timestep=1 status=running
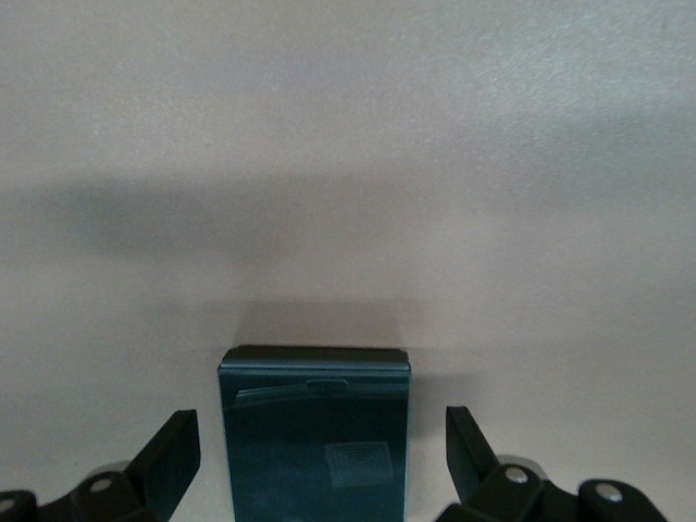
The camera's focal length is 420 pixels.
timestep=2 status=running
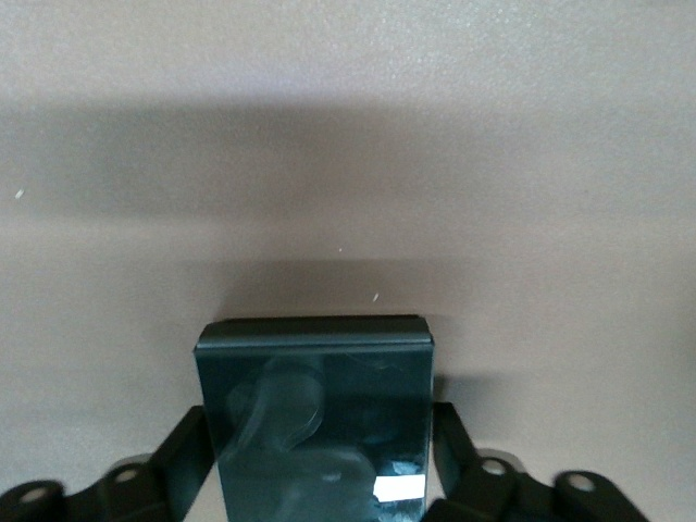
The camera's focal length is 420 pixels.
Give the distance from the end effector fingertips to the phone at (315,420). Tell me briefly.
The gap between the jaw tips and the phone at (315,420) is about 3.5cm.
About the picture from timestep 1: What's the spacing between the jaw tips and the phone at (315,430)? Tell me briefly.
Measured from the fingertips, the phone at (315,430) is 0.6cm away.
